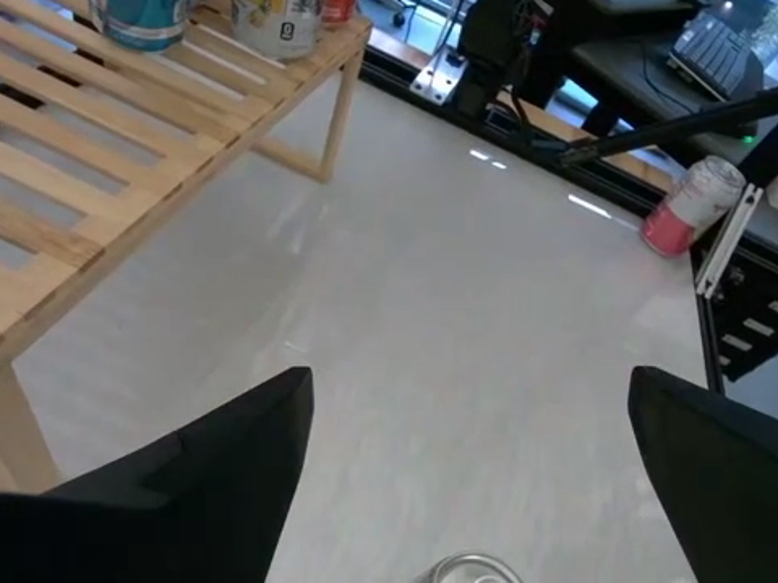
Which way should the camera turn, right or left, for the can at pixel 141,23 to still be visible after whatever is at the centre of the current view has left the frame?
left
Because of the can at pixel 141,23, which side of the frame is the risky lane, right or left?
left
